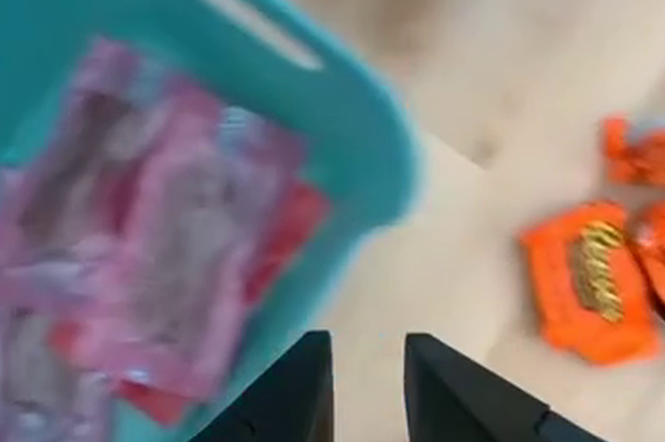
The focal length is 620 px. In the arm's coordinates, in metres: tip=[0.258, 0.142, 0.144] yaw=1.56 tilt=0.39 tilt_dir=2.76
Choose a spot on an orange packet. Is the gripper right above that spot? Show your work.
Orange packet: at (591, 292)
Where the gripper would land: (307, 313)
Gap right in the picture ≈ 0.126 m
Gap up in the picture ≈ 0.004 m
Picture right, in the arm's axes = (cos(yaw), sin(yaw)) = (cos(1.56), sin(1.56)) = (0.011, 1.000)
Picture up, in the arm's axes = (-sin(yaw), cos(yaw)) = (-1.000, 0.011)
Move = gap right × picture right + gap up × picture up = 0.126 × (0.011, 1.000) + 0.004 × (-1.000, 0.011) = (-0.003, 0.126) m
New position = tip + move = (0.258, 0.142) + (-0.003, 0.126) = (0.255, 0.268) m
Length of the move = √((-0.003)² + 0.126²) = 0.126 m
Lined up (within 0.02 m)? 0.126 ≥ 0.02, so no
